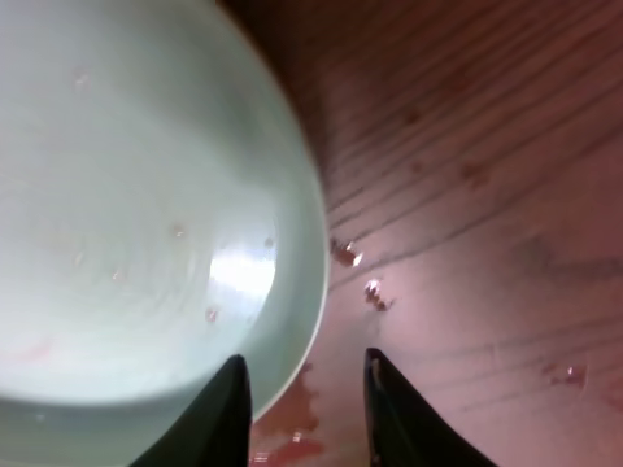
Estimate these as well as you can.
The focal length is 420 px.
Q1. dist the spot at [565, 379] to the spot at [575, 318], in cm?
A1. Around 3.5 cm.

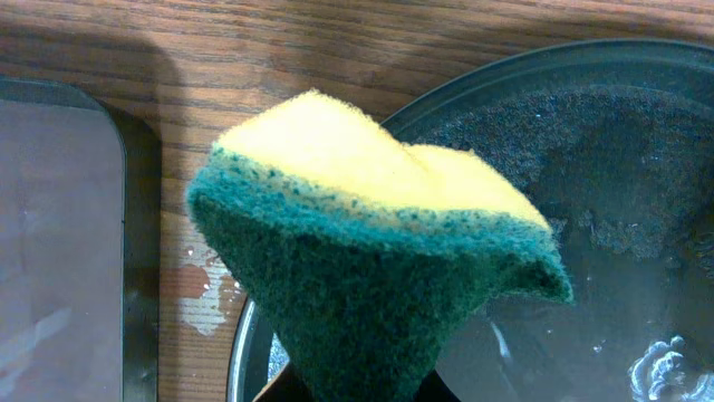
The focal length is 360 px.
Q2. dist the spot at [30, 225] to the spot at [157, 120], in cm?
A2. Around 8.0 cm.

